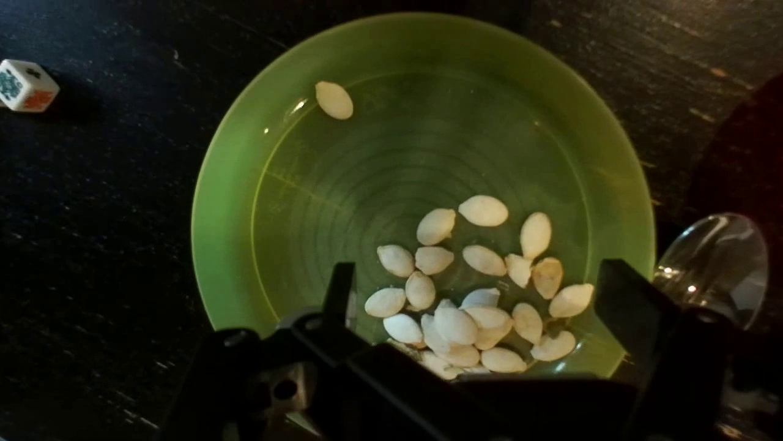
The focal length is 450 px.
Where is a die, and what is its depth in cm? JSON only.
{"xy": [30, 86], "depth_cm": 20.1}
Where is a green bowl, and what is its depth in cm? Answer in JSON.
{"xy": [222, 207], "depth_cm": 19.7}
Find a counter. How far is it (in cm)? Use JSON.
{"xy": [92, 245], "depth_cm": 22.8}
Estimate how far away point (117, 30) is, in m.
0.204
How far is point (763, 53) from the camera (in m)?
0.167
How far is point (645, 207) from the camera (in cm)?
17.4
